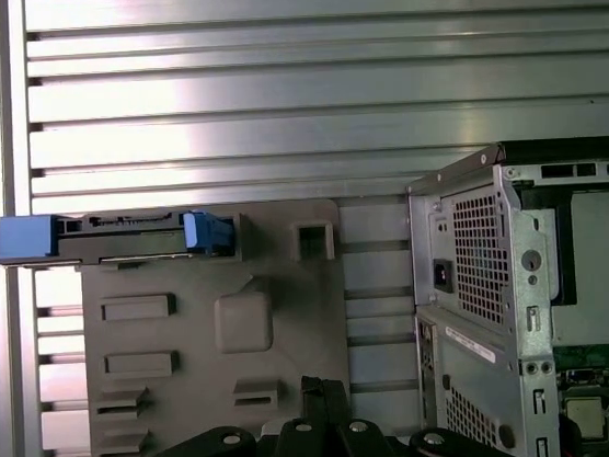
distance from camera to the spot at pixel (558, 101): 38 cm.
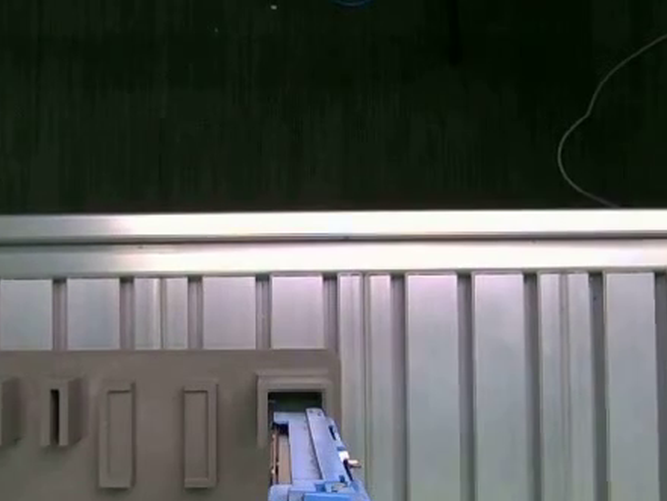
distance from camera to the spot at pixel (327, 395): 31 cm.
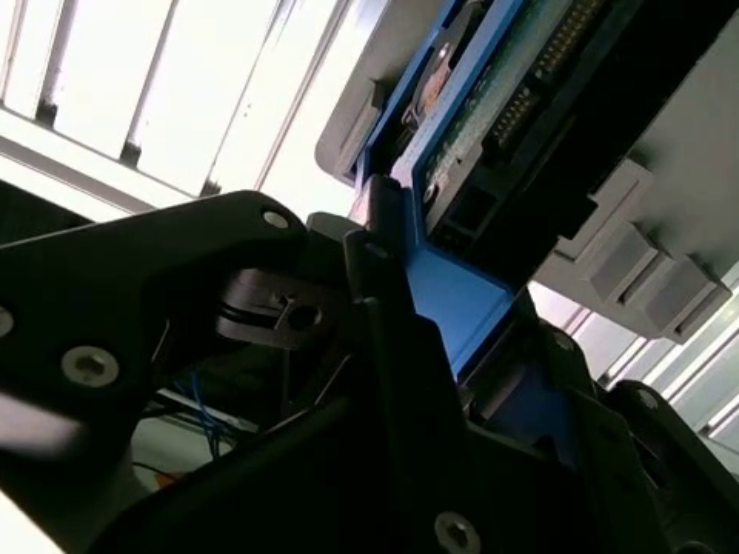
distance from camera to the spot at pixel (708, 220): 28 cm.
